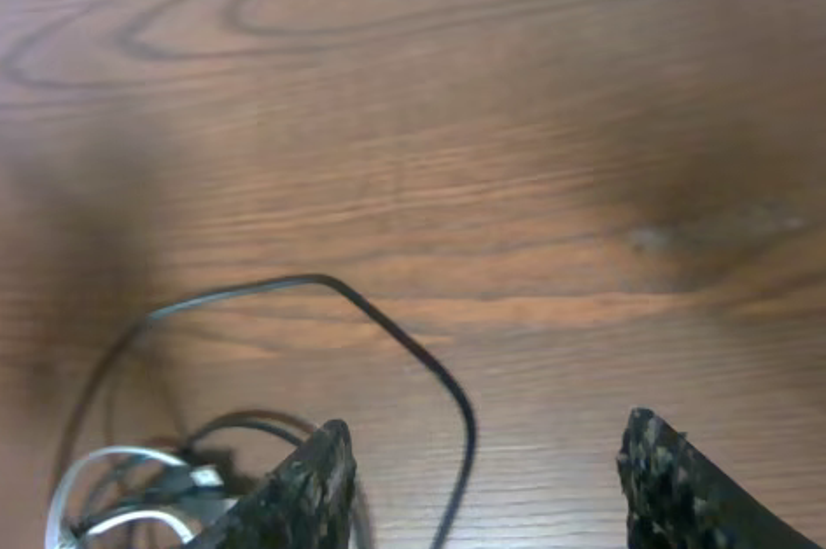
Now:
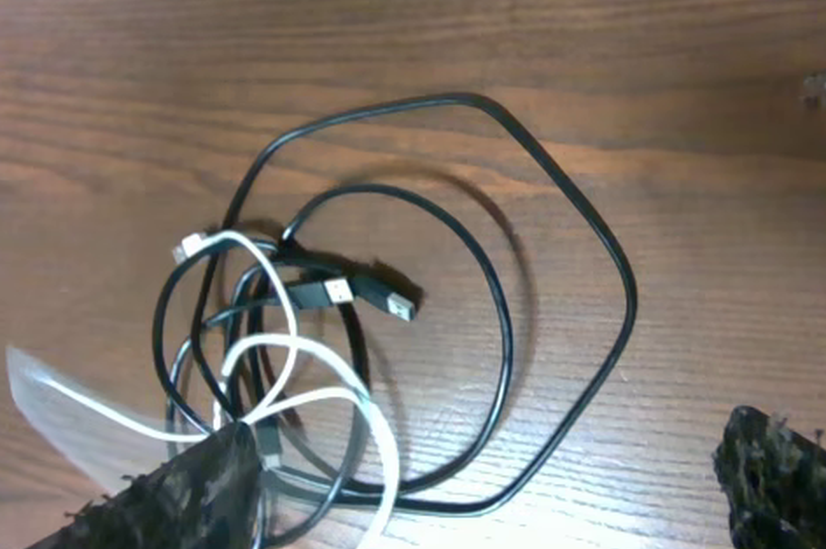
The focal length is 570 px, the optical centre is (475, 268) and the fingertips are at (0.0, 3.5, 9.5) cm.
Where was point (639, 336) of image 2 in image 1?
[528, 460]
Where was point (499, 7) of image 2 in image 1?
[388, 191]
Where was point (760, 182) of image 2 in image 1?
[607, 316]
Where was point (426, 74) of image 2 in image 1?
[332, 249]
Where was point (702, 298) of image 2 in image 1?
[576, 419]
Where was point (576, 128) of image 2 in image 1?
[458, 284]
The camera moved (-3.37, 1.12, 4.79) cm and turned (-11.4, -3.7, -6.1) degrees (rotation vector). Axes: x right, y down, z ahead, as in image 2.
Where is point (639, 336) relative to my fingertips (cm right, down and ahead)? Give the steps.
Match in image 1: (528, 460)
Lens distortion: small
With the camera's turn undone = (528, 460) rotated by (11.4, 3.7, 6.1) degrees = (548, 347)
Shift in x = 548 - 639 = -91 px
Pixels from centre = 548 - 475 = 73 px
Depth = (focal length * move right - pixels from centre * move ahead) / shift = (570 * (-3.37) - 73 * 4.79) / (-91) = (-1920.9 - 349.67) / (-91) = -2270.57 / (-91) = 25.0 cm
Right of the camera = (x - centre x) * depth / focal length = (639 - 475) * 25.0 / 570 = 7.2 cm
Down from the camera = (y - centre y) * depth / focal length = (336 - 268) * 25.0 / 570 = 3.0 cm
Offset = (right, down, depth) - fingertips = (7.2, 3.0, 25.0) - (0.0, 3.5, 9.5) = (7.2, -0.5, 15.5) cm
Would closing now pinch that exact spot? no
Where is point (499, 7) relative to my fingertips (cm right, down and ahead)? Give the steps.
Match in image 1: (388, 191)
Lens distortion: small
With the camera's turn undone = (388, 191) rotated by (11.4, 3.7, 6.1) degrees = (437, 65)
Shift in x = 437 - 499 = -62 px
Pixels from centre = 437 - 475 = -38 px
Depth = (focal length * move right - pixels from centre * move ahead) / shift = (570 * (-3.37) - (-38) * 4.79) / (-62) = (-1920.9 - (-182.02)) / (-62) = -1738.88 / (-62) = 28.0 cm
Right of the camera = (x - centre x) * depth / focal length = (499 - 475) * 28.0 / 570 = 1.2 cm
Down from the camera = (y - centre y) * depth / focal length = (7 - 268) * 28.0 / 570 = -12.8 cm
Offset = (right, down, depth) - fingertips = (1.2, -12.8, 28.0) - (0.0, 3.5, 9.5) = (1.2, -16.3, 18.5) cm
Would closing now pinch that exact spot? no
